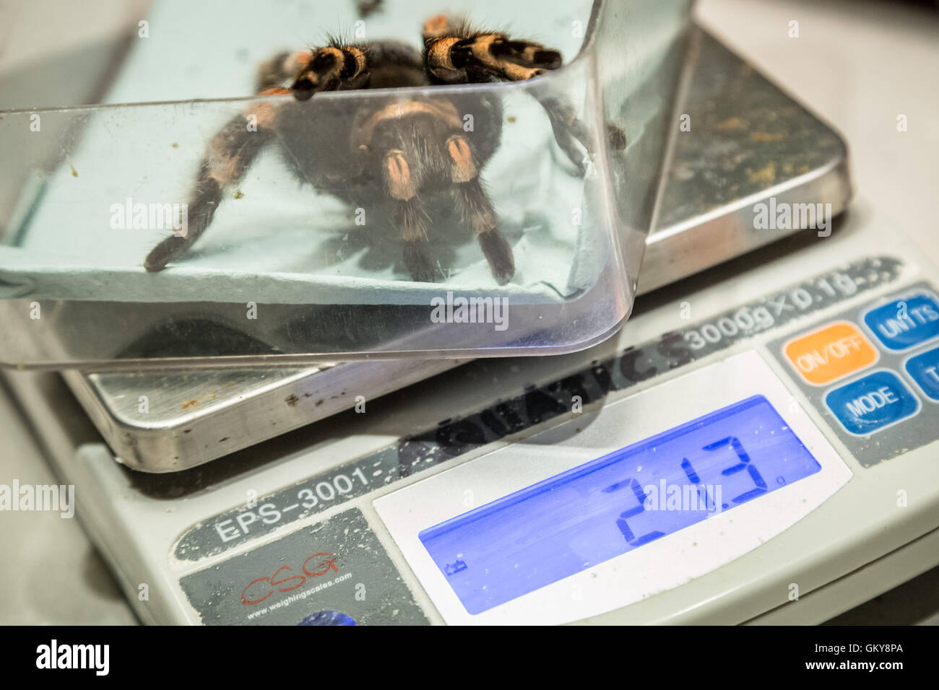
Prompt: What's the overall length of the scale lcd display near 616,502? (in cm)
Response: 7 centimeters

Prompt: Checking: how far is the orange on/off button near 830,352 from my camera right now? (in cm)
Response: 26 centimeters

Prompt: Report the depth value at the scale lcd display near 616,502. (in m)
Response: 0.24 meters

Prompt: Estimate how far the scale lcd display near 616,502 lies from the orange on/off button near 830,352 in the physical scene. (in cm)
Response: 5 centimeters

